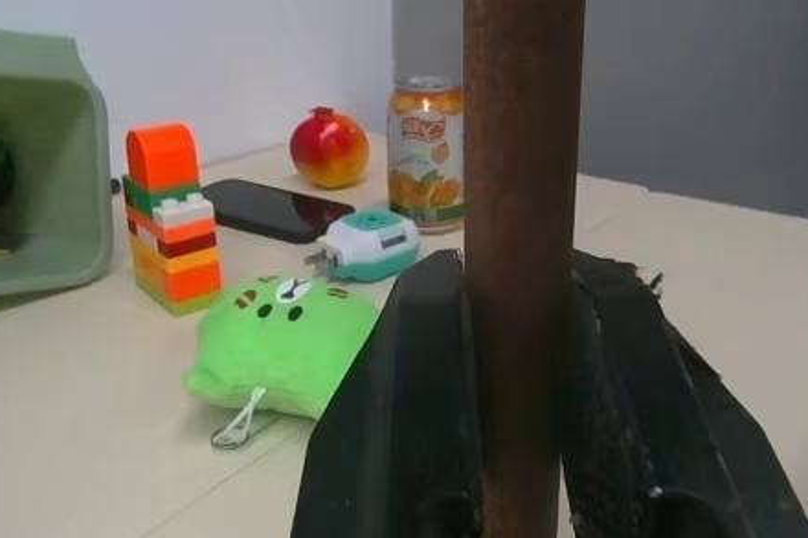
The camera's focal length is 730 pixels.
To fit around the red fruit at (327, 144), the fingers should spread 7.3 cm.
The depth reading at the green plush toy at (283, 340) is 33.6 cm.
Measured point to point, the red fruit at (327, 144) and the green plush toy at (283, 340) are 34.6 cm apart.
